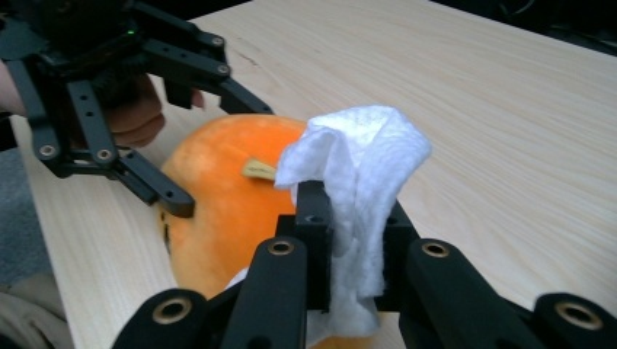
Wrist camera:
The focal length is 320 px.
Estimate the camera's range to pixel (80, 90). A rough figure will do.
about 6 inches

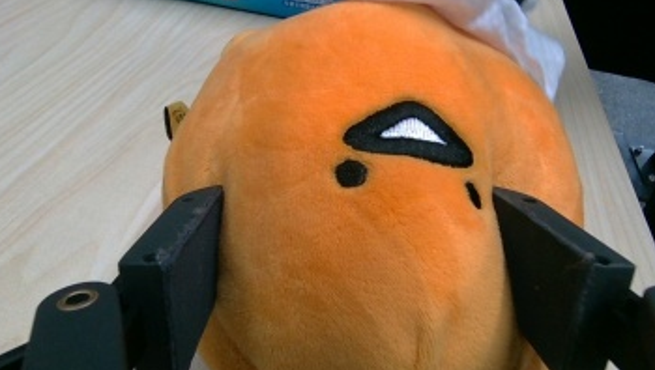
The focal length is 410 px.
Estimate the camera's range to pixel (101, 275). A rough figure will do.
about 6 inches

